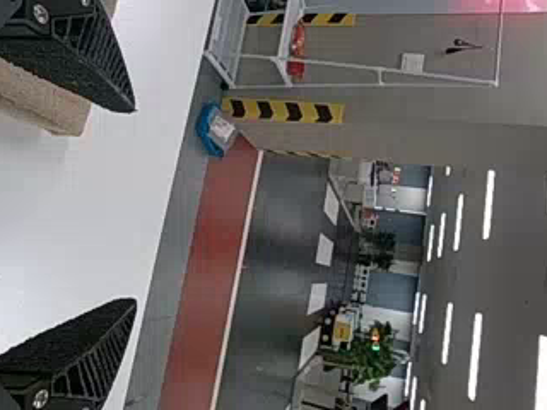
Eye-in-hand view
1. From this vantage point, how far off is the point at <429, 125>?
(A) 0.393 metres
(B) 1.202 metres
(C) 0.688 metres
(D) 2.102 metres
(D) 2.102 metres
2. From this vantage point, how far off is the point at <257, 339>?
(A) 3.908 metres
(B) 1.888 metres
(A) 3.908 metres
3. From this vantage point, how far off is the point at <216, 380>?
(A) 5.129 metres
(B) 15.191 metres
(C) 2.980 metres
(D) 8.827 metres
(C) 2.980 metres
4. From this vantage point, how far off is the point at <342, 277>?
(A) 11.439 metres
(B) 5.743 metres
(A) 11.439 metres
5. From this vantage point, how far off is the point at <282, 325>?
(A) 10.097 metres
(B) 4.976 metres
(B) 4.976 metres
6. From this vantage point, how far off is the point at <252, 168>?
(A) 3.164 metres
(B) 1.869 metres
(A) 3.164 metres
